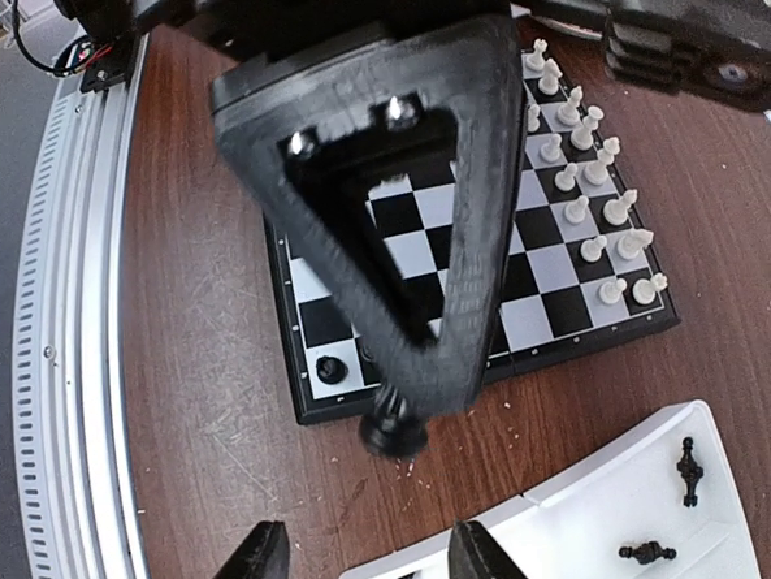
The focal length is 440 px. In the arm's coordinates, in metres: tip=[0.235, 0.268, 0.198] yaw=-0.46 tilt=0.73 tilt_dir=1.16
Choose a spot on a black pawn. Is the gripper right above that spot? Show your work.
Black pawn: pixel (333, 370)
Spot straight below the gripper: (383, 483)
Error right in the image ≈ -0.028 m
Error up in the image ≈ 0.073 m
Image right, in the arm's axes = (cos(yaw), sin(yaw)) = (cos(-0.46), sin(-0.46)) = (0.896, -0.444)
Image up, in the arm's axes = (-sin(yaw), cos(yaw)) = (0.444, 0.896)
Move = error right * image right + error up * image up = -0.028 * (0.896, -0.444) + 0.073 * (0.444, 0.896) = (0.007, 0.078) m
Goal = tip + move = (0.235, 0.268) + (0.007, 0.078) = (0.242, 0.346) m
Length of the move = sqrt(0.007^2 + 0.078^2) = 0.078 m
Lined up (within 0.02 m)? 0.078 >= 0.02, so no
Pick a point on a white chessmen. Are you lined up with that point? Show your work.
White chessmen: pixel (616, 208)
Spot straight below the gripper: (383, 483)
Error right in the image ≈ 0.180 m
Error up in the image ≈ 0.178 m
Image right, in the arm's axes = (cos(yaw), sin(yaw)) = (cos(-0.46), sin(-0.46)) = (0.896, -0.444)
Image up, in the arm's axes = (-sin(yaw), cos(yaw)) = (0.444, 0.896)
Move = error right * image right + error up * image up = 0.180 * (0.896, -0.444) + 0.178 * (0.444, 0.896) = (0.240, 0.080) m
Goal = tip + move = (0.235, 0.268) + (0.240, 0.080) = (0.475, 0.348) m
Length of the move = sqrt(0.240^2 + 0.080^2) = 0.253 m
Lined up (within 0.02 m)? 0.253 >= 0.02, so no
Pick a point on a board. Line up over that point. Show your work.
Board: pixel (555, 319)
Spot straight below the gripper: (383, 483)
Error right in the image ≈ 0.119 m
Error up in the image ≈ 0.100 m
Image right, in the arm's axes = (cos(yaw), sin(yaw)) = (cos(-0.46), sin(-0.46)) = (0.896, -0.444)
Image up, in the arm's axes = (-sin(yaw), cos(yaw)) = (0.444, 0.896)
Move = error right * image right + error up * image up = 0.119 * (0.896, -0.444) + 0.100 * (0.444, 0.896) = (0.151, 0.037) m
Goal = tip + move = (0.235, 0.268) + (0.151, 0.037) = (0.386, 0.305) m
Length of the move = sqrt(0.151^2 + 0.037^2) = 0.155 m
Lined up to begin with (within 0.02 m)? 0.155 >= 0.02, so no
